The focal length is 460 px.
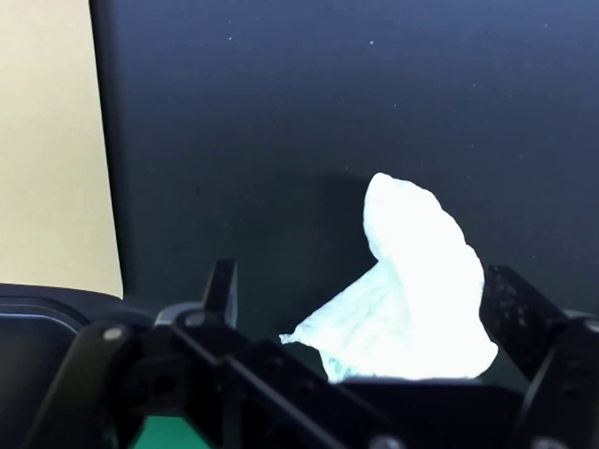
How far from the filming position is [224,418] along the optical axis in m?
0.098

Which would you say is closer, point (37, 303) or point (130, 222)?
point (130, 222)

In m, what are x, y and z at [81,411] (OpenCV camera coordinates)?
(-0.040, 0.034, 0.082)

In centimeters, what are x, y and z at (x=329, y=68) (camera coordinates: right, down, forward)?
(2.5, -13.6, 40.1)

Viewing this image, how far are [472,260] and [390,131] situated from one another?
0.445 feet

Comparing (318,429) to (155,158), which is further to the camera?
(155,158)

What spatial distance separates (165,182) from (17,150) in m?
0.139

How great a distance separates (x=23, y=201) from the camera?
0.444 metres

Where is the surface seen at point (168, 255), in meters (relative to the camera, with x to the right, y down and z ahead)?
(-0.140, 0.034, 0.484)

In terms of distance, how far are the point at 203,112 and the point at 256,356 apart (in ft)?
1.164

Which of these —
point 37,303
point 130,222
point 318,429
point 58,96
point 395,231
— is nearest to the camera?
point 318,429

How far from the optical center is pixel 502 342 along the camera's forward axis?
0.150 meters

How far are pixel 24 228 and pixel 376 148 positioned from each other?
365 millimetres

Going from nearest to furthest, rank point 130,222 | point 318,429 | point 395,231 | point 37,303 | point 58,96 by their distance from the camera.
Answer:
point 318,429, point 395,231, point 58,96, point 130,222, point 37,303

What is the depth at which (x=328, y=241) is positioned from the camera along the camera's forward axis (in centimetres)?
48.2

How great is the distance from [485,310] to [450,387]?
73 mm

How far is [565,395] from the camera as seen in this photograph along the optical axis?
0.285 feet

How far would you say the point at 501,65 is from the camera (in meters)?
0.407

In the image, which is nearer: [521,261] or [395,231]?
[395,231]

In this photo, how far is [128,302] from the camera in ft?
1.678

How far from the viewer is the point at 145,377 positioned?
10.9 cm

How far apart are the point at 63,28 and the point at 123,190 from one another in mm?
151

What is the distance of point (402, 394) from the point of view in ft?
0.307
